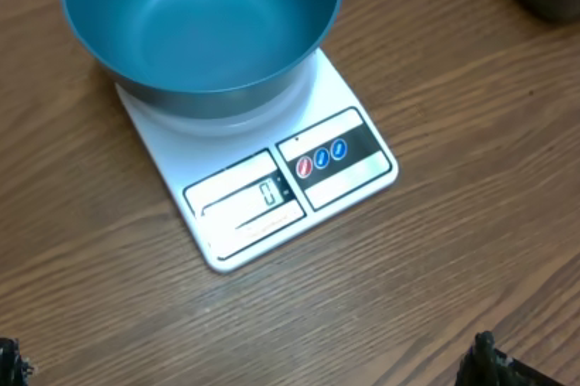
How much more must the gripper move forward for its fingers to be level with the white scale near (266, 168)? A rough figure will do. Say it as you would aloud. -> twenty-three centimetres
Would the blue bowl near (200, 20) remain out ahead of the end effector after it moves 10 centimetres forward? Answer yes or no. -> yes
Gripper aimed at the blue bowl, within 2.8 centimetres? Answer yes or no. -> no
In order to align with the white scale, should the arm translate left or right? -> right
